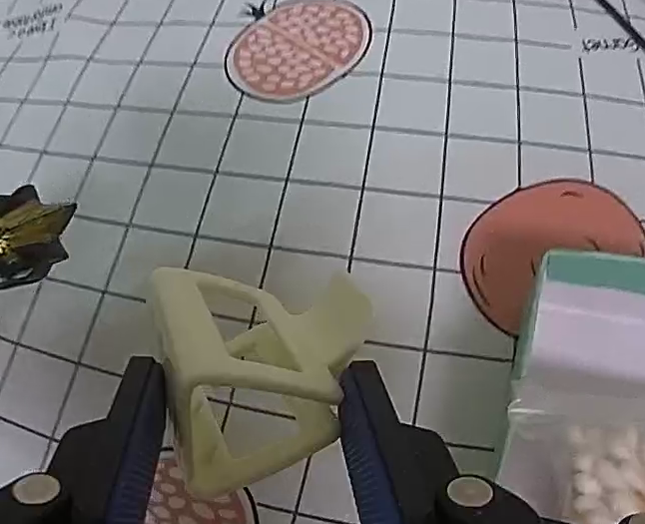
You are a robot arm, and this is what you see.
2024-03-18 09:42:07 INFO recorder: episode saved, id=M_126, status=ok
> What's the camera depth reading for the spot at pixel (17, 365)? Use a full sentence.
The z-distance from the camera to the spot at pixel (17, 365) is 0.20 metres.
> From the spot at pixel (79, 310), how far is the tabletop at (434, 110)? Use a full sentence.
The tabletop at (434, 110) lies at a distance from the spot at pixel (79, 310) of about 0.16 metres.
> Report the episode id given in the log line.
The episode id is M_126.
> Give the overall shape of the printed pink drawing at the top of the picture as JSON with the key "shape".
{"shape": "oval"}
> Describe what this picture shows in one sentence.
A black two-fingered gripper holds a pale yellow open-framed object above a white surface with a dark grid and fruit-like drawings, with a green-edged box holding small pale pieces at the right and a dark, shiny, pointed object at the left.
